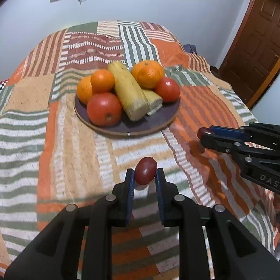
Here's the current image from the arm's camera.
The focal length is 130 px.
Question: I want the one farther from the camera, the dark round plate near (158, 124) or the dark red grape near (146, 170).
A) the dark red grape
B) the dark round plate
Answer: B) the dark round plate

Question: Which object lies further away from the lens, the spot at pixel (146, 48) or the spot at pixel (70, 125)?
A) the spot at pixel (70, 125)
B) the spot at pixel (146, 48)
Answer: B) the spot at pixel (146, 48)

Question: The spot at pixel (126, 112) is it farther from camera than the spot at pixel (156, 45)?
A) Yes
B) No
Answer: B) No

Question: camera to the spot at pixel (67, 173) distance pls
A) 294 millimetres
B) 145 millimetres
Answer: B) 145 millimetres

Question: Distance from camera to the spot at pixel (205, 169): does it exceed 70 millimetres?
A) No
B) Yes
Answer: B) Yes

